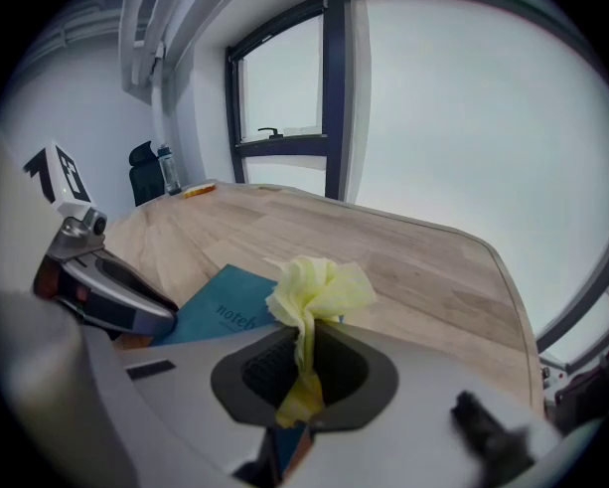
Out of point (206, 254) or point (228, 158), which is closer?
point (206, 254)

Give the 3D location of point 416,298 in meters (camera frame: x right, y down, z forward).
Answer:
(0.124, 0.060, 0.137)

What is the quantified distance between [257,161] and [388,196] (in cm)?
93.9

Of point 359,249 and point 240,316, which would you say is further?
point 359,249

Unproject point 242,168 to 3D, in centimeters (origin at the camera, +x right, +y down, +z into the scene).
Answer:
(-52.7, -64.5, 116.3)

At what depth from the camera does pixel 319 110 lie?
2.072 feet

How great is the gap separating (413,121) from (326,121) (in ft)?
1.219

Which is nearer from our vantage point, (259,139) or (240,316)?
(240,316)

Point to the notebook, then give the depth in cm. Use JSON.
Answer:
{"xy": [222, 304], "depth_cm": 12.9}

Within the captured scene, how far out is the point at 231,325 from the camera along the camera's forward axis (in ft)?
0.368

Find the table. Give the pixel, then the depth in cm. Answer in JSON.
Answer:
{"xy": [405, 250], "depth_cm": 20.8}

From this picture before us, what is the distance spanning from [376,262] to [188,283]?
0.247 meters

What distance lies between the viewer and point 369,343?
0.063 meters

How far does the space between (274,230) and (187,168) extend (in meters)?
1.697

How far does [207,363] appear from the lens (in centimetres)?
4.3

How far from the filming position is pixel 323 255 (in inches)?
8.00

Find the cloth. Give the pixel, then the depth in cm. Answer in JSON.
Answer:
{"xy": [318, 288], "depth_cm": 10.4}

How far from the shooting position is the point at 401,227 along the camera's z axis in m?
0.274

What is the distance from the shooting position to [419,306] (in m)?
0.128

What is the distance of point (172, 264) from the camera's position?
0.191 metres
